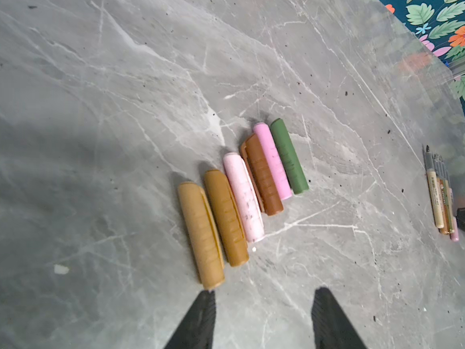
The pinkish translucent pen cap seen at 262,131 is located 13.0 cm from the end effector's fingertips.
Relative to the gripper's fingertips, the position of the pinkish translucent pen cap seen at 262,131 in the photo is higher.
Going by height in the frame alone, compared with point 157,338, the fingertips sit higher.
